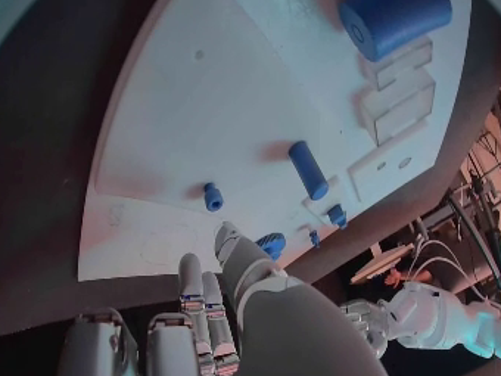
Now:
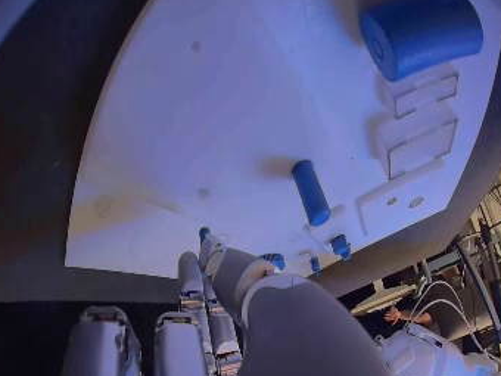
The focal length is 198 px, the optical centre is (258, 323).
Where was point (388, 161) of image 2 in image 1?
[374, 129]
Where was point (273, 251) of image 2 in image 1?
[274, 231]
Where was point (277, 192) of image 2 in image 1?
[276, 174]
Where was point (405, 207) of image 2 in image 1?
[395, 169]
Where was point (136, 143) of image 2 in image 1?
[145, 149]
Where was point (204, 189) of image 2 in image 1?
[209, 182]
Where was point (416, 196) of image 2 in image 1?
[404, 158]
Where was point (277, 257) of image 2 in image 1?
[278, 236]
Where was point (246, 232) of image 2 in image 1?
[249, 216]
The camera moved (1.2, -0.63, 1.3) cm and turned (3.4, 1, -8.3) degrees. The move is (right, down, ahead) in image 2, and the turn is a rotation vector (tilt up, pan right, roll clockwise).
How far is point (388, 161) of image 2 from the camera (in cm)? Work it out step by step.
Match in image 1: (374, 129)
Lens distortion: too large to triangulate
Depth by eye: about 11.7 cm
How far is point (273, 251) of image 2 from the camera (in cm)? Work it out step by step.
Match in image 1: (274, 231)
Lens distortion: too large to triangulate
Depth by eye: about 26.4 cm
